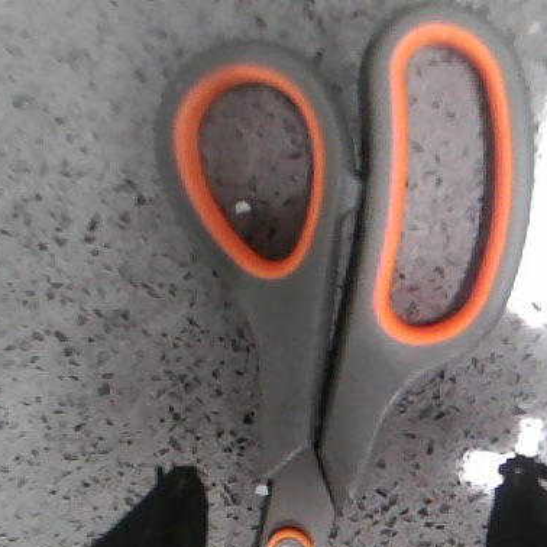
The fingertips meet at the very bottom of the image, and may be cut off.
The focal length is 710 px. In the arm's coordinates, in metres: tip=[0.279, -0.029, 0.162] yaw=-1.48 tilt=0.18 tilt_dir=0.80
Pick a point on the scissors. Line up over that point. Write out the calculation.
Scissors: pixel (294, 336)
Where the gripper would land: (367, 432)
Offset right in the picture ≈ -0.016 m
Offset up in the picture ≈ 0.021 m
Picture right, in the arm's axes = (cos(yaw), sin(yaw)) = (cos(-1.48), sin(-1.48)) = (0.091, -0.996)
Picture up, in the arm's axes = (-sin(yaw), cos(yaw)) = (0.996, 0.091)
Move = offset right × picture right + offset up × picture up = -0.016 × (0.091, -0.996) + 0.021 × (0.996, 0.091) = (0.019, 0.018) m
New position = tip + move = (0.279, -0.029) + (0.019, 0.018) = (0.298, -0.011) m
Length of the move = √(0.019² + 0.018²) = 0.026 m
Already lined up (within 0.02 m)? 0.026 ≥ 0.02, so no
